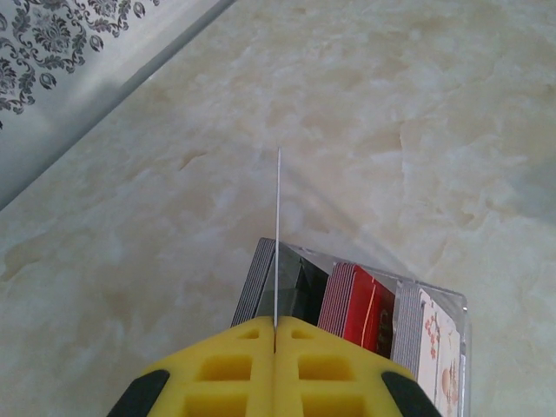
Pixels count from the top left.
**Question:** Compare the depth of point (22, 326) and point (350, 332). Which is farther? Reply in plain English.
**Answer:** Probably point (22, 326).

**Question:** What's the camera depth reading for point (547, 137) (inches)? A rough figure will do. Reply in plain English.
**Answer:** 10 inches or so.

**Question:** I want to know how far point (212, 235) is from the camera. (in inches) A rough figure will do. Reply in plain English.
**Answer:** 10 inches, roughly.

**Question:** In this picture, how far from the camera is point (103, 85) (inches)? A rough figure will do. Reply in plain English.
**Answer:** It's 14 inches away.

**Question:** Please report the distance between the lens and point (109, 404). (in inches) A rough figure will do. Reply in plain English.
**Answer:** The camera is 8 inches from point (109, 404).

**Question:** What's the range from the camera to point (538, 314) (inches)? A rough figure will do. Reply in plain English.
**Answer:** Around 8 inches.

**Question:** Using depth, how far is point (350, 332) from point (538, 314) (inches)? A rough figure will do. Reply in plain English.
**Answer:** Best guess: 5 inches.

